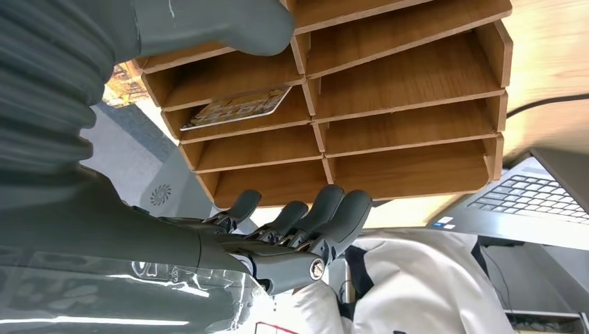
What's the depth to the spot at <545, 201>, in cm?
I'd estimate 41.5 centimetres.
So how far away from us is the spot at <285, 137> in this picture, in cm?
Maybe 21.8 centimetres.
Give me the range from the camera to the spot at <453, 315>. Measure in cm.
Estimated at 67.7 centimetres.
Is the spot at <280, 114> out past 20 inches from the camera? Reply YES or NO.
NO.
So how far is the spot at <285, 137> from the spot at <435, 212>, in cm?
My estimate is 38.7 centimetres.
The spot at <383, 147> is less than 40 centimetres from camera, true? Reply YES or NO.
YES.
